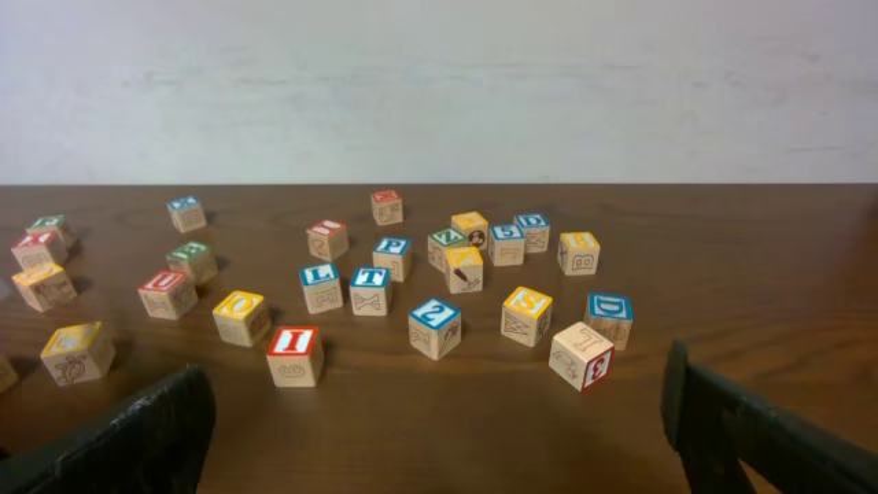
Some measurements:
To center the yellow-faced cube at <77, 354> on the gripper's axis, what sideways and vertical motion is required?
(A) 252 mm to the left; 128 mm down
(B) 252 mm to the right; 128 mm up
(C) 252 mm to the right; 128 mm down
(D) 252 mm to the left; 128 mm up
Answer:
(A)
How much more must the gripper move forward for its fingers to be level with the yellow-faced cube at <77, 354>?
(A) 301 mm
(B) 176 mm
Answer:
(B)
